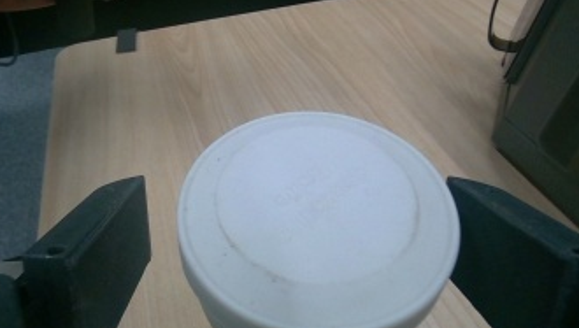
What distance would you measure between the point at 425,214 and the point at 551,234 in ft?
0.073

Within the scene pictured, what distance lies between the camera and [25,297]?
0.197 ft

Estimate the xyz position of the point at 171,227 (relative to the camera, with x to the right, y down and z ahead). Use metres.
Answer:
(-0.084, 0.045, 0.262)

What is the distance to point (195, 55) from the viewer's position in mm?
424

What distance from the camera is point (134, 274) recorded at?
86 mm

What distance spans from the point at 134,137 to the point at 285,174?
0.253 m

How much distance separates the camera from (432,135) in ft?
1.069

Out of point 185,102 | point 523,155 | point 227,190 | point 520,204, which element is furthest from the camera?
point 185,102

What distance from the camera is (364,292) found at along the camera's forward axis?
89 mm

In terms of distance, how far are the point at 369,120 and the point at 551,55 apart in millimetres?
135

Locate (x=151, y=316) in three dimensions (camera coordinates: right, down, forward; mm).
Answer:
(-83, 92, 223)

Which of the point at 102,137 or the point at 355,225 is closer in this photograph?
the point at 355,225

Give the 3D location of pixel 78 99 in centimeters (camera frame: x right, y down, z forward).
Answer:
(-21.1, -6.5, 36.6)

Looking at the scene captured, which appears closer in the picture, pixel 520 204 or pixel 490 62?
pixel 520 204

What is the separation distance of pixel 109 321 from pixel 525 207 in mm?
89

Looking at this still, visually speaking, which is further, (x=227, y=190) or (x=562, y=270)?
(x=227, y=190)

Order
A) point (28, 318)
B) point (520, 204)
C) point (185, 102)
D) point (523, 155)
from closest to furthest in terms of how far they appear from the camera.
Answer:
point (28, 318) → point (520, 204) → point (523, 155) → point (185, 102)

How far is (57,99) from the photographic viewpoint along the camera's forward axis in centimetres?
36.7

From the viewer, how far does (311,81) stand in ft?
1.263

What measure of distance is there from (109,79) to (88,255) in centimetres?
37.4

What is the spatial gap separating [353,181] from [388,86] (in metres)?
0.286

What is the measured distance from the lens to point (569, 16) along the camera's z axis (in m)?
0.228

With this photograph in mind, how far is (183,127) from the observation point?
0.336m
